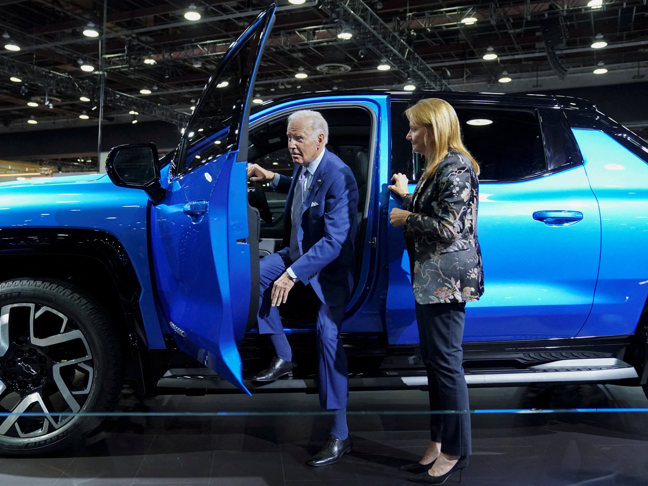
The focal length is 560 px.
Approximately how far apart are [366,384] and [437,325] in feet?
1.55

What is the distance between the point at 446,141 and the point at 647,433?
1.83 metres

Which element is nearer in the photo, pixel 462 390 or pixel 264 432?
pixel 462 390

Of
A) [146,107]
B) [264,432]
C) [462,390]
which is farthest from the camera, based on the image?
[146,107]

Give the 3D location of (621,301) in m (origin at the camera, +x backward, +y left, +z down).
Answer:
(-2.45, -1.30, 0.25)

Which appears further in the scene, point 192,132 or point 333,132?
point 333,132

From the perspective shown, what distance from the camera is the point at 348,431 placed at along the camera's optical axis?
2653 millimetres

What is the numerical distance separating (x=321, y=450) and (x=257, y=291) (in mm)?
784

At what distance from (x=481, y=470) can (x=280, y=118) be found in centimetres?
173

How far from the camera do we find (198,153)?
7.08 ft

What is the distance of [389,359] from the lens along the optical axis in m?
2.43

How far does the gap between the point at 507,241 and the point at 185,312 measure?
1351mm

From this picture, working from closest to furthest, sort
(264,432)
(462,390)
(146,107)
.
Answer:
(462,390)
(264,432)
(146,107)

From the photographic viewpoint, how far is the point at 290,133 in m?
2.36

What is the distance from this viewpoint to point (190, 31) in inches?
410

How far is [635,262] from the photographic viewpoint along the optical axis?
242cm

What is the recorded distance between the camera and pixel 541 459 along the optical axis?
240cm

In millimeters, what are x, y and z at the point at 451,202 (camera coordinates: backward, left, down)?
(-1980, -451, -142)

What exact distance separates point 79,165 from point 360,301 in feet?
62.1

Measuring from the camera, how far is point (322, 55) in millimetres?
11508

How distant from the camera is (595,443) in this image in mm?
2585

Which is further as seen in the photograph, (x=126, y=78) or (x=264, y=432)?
(x=126, y=78)

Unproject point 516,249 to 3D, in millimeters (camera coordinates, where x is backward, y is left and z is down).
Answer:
(-2357, -812, 29)
